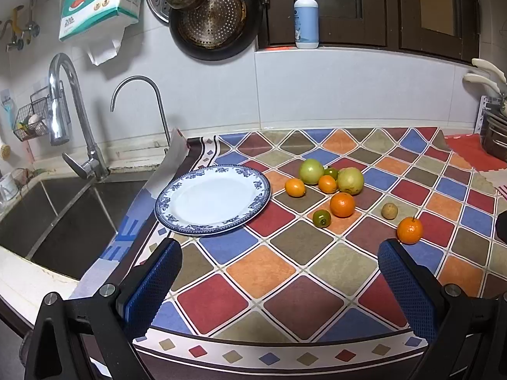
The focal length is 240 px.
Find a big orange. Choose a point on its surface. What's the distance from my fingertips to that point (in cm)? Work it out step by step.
Where the fingertips would meet: at (278, 234), depth ≈ 13.1 cm
Big orange: at (341, 203), depth ≈ 35.6 cm
Forward = object depth − fingertip depth = 35.6 − 13.1 = 22.5 cm
Right of the fingertips ≈ 9.6 cm
Down from the fingertips ≈ 1.3 cm
Straight-line distance = √(forward² + right² + down²) = √(22.5² + 9.6² + 1.3²) = 24.5 cm
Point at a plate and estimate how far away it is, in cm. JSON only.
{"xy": [212, 200], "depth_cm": 42.5}
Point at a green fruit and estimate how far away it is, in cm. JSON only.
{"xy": [311, 170], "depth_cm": 43.5}
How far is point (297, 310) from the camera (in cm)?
23.3
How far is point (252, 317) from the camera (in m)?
0.23
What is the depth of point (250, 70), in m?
0.54
